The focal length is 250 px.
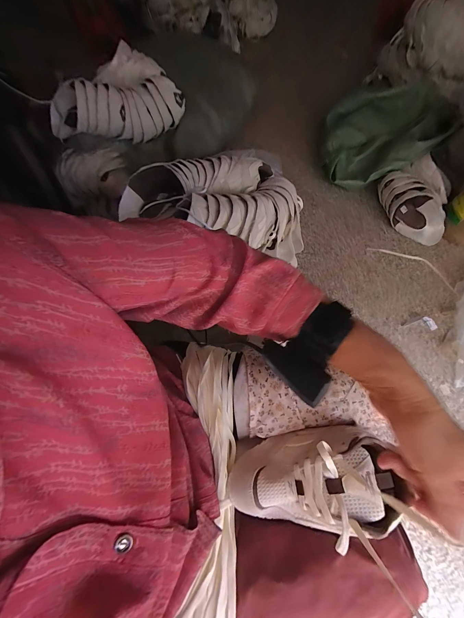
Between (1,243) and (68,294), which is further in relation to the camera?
(68,294)

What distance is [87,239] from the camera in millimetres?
175

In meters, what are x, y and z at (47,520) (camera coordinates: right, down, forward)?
(-0.119, 0.136, 0.161)

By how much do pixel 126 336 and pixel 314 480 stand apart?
0.28 metres

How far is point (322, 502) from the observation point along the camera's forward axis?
296mm

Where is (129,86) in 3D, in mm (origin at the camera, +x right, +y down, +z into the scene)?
(-276, -602, 677)

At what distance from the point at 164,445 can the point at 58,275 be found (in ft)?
0.55

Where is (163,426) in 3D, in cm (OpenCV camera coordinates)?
(-6.4, 11.0, 23.3)

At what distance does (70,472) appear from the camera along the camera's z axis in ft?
0.58

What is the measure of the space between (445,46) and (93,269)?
1.64m

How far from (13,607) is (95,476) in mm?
66

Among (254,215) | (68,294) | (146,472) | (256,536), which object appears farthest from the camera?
(254,215)

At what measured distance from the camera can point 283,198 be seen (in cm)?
62.4

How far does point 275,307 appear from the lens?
241 millimetres

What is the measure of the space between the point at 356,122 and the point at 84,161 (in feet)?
3.41

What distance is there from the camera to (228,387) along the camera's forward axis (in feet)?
1.21

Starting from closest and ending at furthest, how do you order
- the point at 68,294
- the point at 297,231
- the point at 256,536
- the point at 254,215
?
the point at 68,294 < the point at 256,536 < the point at 254,215 < the point at 297,231

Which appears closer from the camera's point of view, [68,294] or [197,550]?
[68,294]

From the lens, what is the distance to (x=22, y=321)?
153mm

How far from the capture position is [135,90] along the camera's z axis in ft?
2.20

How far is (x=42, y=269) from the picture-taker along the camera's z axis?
15.0 centimetres

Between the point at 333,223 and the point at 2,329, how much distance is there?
1.09m

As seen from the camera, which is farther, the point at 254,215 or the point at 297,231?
the point at 297,231
